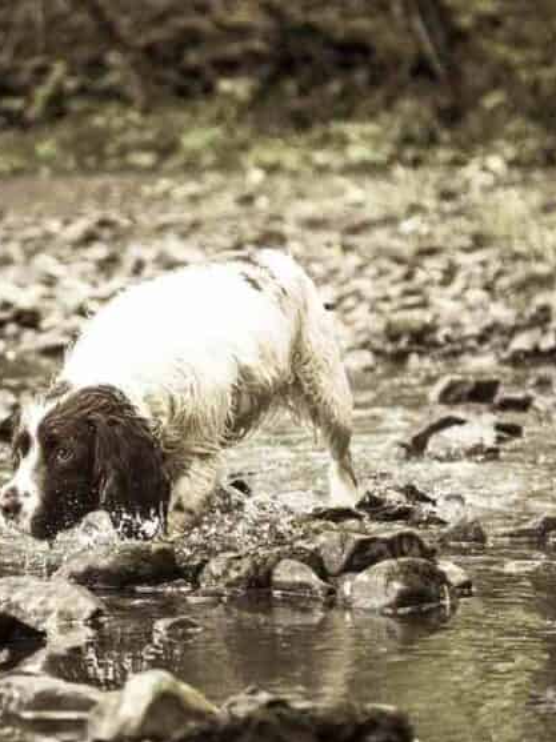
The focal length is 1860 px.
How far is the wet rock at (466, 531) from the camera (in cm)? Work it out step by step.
Edge pixels: (438, 534), (487, 535)
Real size ≈ 16.8 cm
Size in pixels = √((487 - 438)² + (535 - 534)²) = 49 px
Depth = focal length × real size / size in pixels = 1860 × 16.8 / 49 = 637.7 cm
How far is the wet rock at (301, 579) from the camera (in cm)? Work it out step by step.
Edge pixels: (270, 579), (332, 588)
Real size ≈ 19.6 cm
Size in pixels = √((332 - 270)² + (588 - 579)²) = 63 px
Depth = focal length × real size / size in pixels = 1860 × 19.6 / 63 = 578.7 cm
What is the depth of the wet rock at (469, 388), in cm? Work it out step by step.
Edge pixels: (431, 390), (500, 390)
Real size ≈ 34.0 cm
Size in pixels = 500 - 431 = 69 px
Depth = focal length × real size / size in pixels = 1860 × 34.0 / 69 = 916.5 cm
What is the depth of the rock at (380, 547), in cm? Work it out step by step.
Edge pixels: (317, 559), (422, 537)
Real size ≈ 33.7 cm
Size in pixels = √((422 - 317)² + (559 - 537)²) = 107 px
Depth = focal length × real size / size in pixels = 1860 × 33.7 / 107 = 585.8 cm
